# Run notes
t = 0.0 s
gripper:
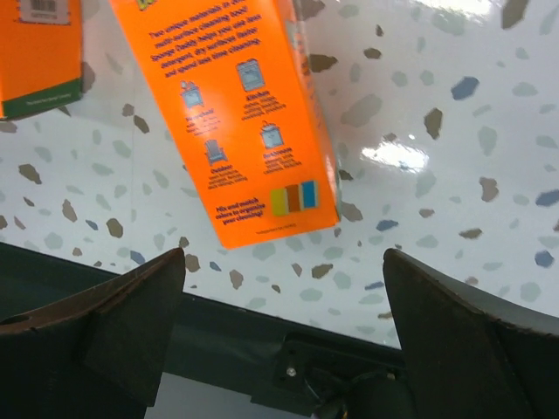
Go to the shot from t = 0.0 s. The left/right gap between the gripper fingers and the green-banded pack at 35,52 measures 13.7 cm left.
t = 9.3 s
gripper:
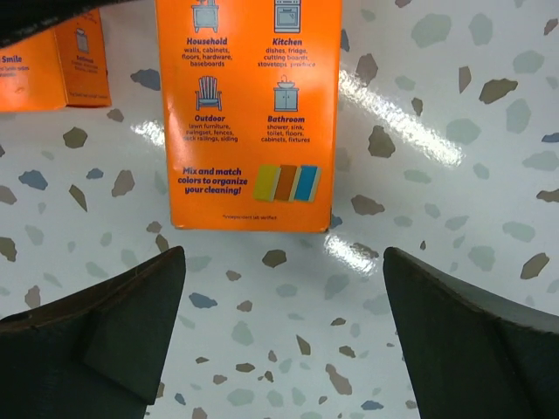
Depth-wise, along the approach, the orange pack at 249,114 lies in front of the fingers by 3.5 cm.
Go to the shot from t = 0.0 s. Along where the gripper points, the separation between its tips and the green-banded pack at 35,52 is 10.7 cm.
